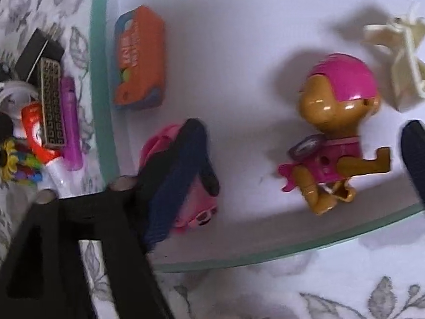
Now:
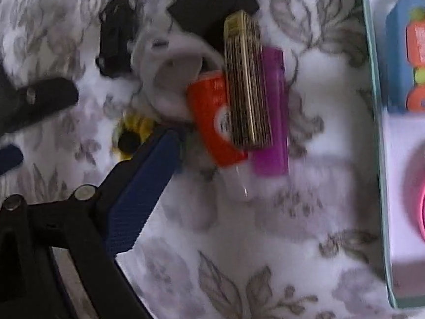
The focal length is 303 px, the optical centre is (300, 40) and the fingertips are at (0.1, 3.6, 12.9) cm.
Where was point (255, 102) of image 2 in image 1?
[47, 117]
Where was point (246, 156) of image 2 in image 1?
[56, 156]
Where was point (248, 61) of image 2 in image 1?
[44, 90]
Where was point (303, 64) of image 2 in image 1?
[84, 84]
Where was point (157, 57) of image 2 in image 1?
out of view
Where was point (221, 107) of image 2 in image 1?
[35, 124]
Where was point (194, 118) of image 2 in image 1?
[26, 134]
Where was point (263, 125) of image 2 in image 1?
[54, 132]
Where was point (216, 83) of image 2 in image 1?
[30, 109]
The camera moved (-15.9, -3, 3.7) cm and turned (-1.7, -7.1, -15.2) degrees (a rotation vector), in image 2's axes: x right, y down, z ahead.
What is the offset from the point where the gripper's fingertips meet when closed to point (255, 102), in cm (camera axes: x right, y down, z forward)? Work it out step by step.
Same point in image 1: (47, 117)
Lens distortion: too large to triangulate
Estimated depth ≈ 15.9 cm
Right of the camera = (x − centre x) × depth / focal length = (255 − 300) × 15.9 / 303 = -2.4 cm
Down from the camera = (y − centre y) × depth / focal length = (102 − 40) × 15.9 / 303 = 3.3 cm
From the fingertips = (right, down, depth) − fingertips = (-2.4, 3.3, 15.9) − (0.1, 3.6, 12.9) = (-2.5, -0.3, 3.0) cm
Between the fingers? no
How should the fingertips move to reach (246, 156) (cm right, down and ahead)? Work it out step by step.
Same point in image 1: (56, 156)
Lens distortion: too large to triangulate
Estimated depth ≈ 15.7 cm
Right of the camera ≈ -3.0 cm
Down from the camera ≈ 6.4 cm
From the fingertips = (right, down, depth) − fingertips = (-3.0, 6.4, 15.7) − (0.1, 3.6, 12.9) = (-3.1, 2.8, 2.8) cm
Between the fingers? no
